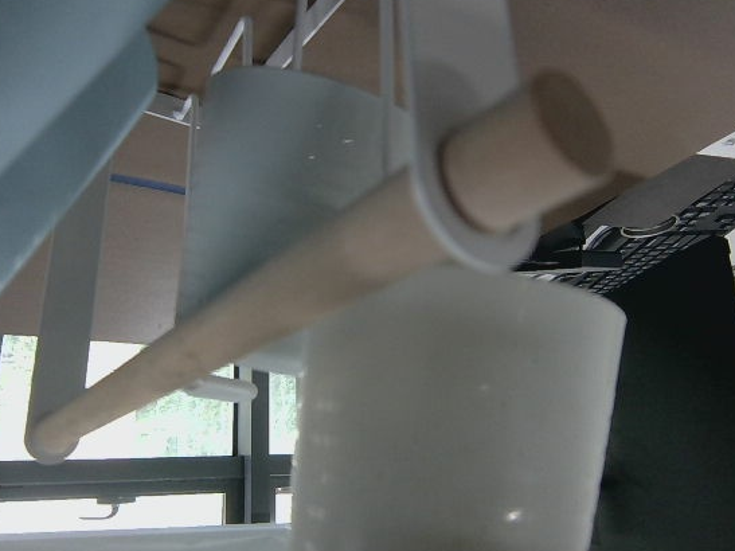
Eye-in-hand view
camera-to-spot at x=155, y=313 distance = 64.8 centimeters
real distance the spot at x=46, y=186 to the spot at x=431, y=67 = 10.1 centimeters
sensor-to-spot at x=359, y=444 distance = 11.5 centimeters
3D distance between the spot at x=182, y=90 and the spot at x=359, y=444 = 25.3 centimeters
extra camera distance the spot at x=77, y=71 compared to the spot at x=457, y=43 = 2.1 centimeters
